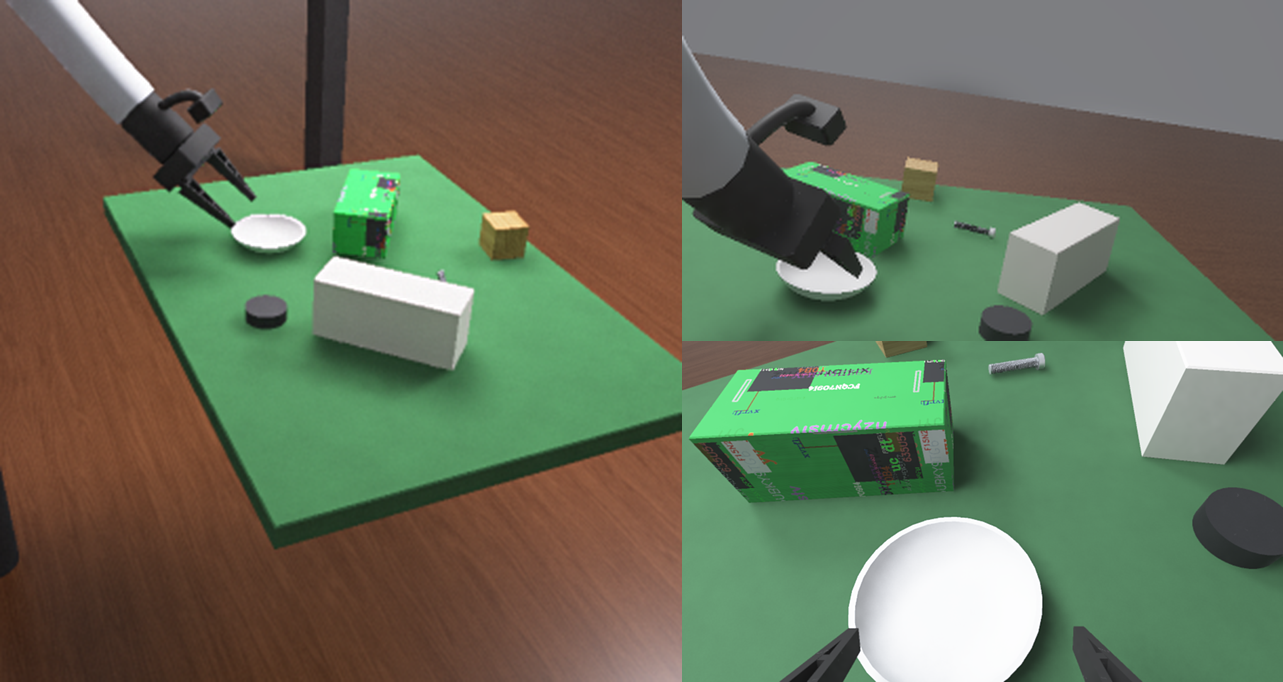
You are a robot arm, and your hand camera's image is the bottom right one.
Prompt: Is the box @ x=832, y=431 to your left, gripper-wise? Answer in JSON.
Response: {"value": true}

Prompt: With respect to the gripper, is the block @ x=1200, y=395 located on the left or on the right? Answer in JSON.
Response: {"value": "right"}

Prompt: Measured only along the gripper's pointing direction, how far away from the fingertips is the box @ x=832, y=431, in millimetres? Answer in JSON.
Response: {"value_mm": 81}

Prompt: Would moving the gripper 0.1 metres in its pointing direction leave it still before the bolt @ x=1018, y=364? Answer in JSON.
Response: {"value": true}

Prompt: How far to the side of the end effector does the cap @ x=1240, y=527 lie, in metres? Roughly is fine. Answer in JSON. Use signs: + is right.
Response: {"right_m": 0.16}

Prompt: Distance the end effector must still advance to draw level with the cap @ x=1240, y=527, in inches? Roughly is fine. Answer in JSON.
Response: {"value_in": 3}

